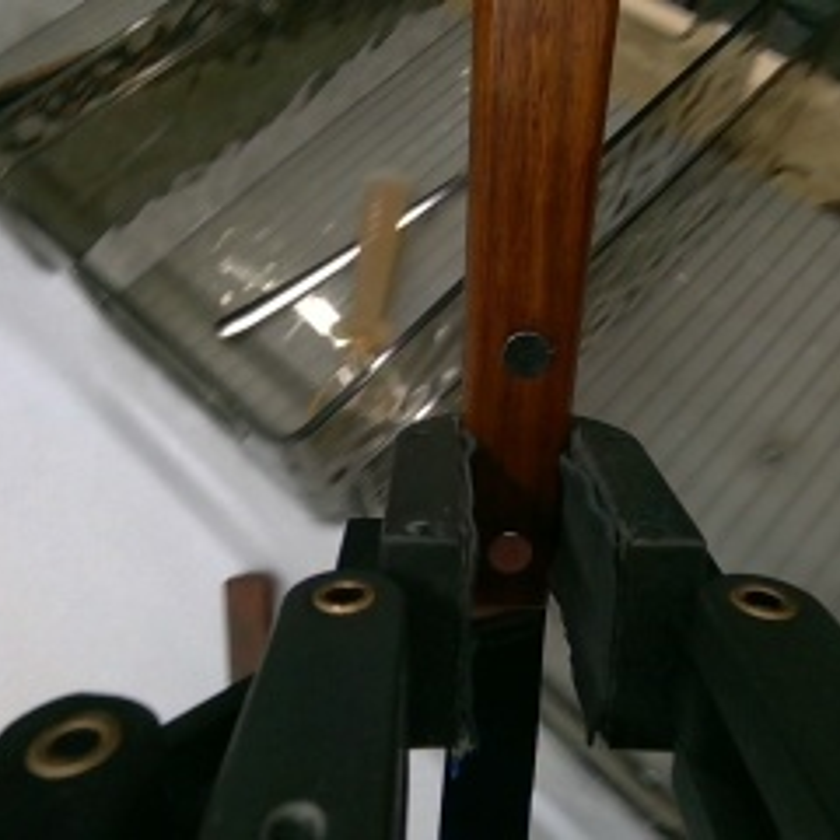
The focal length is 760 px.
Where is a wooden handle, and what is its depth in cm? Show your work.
Pixel: (544, 40)
Endpoints: (468, 300), (580, 303)
Size in pixels = √((580 − 468)² + (303 − 300)²) = 112 px
Physical size ≈ 1.2 cm
Distance = focal length × physical size / size in pixels = 760 × 1.2 / 112 = 8.1 cm
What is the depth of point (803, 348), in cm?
29.2
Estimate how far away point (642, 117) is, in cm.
25.2
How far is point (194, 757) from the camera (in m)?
0.063
